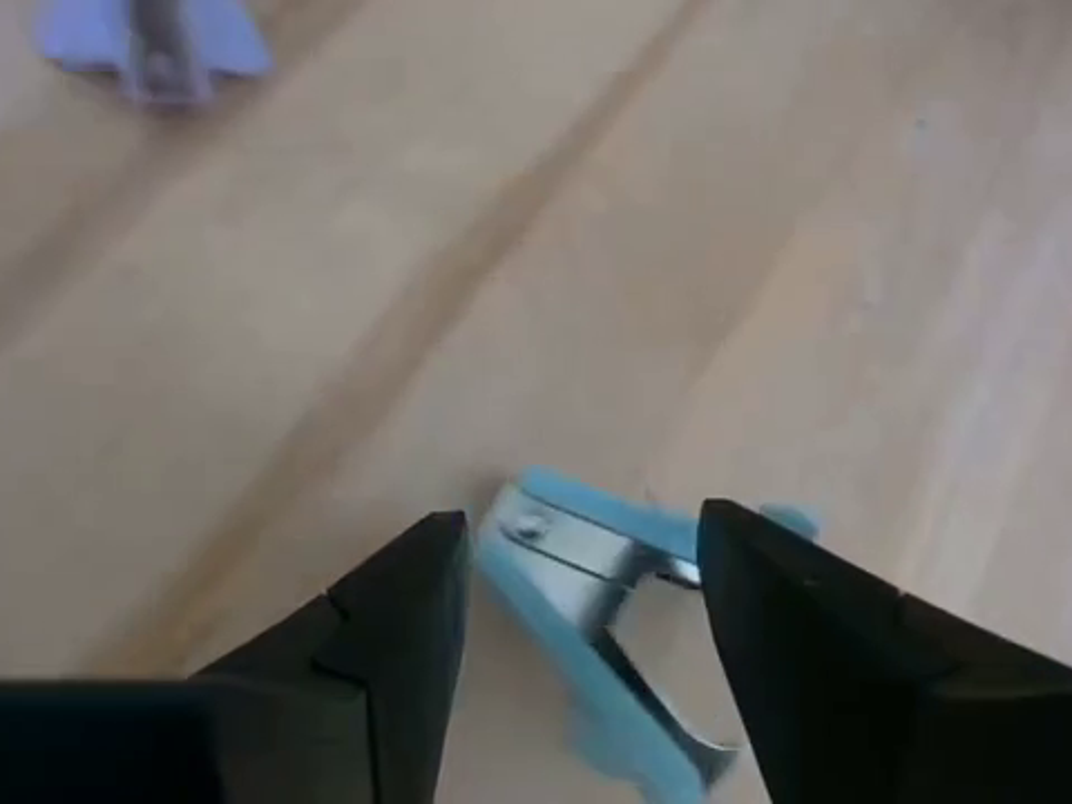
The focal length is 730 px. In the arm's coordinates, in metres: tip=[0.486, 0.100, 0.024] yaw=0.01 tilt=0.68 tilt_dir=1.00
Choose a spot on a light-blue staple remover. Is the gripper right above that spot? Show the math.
Light-blue staple remover: pixel (590, 586)
Where the gripper would land: (551, 529)
Gap right in the image ≈ 0.006 m
Gap up in the image ≈ -0.009 m
Image right, in the arm's axes = (cos(yaw), sin(yaw)) = (cos(0.01), sin(0.01)) = (1.000, 0.010)
Image up, in the arm's axes = (-sin(yaw), cos(yaw)) = (-0.010, 1.000)
Move = gap right × image right + gap up × image up = 0.006 × (1.000, 0.010) + (-0.009) × (-0.010, 1.000) = (0.006, -0.009) m
Target = tip + move = (0.486, 0.100) + (0.006, -0.009) = (0.492, 0.091) m
Distance to move = √(0.006² + (-0.009)²) = 0.011 m
Lined up (within 0.02 m)? 0.011 < 0.02, so yes
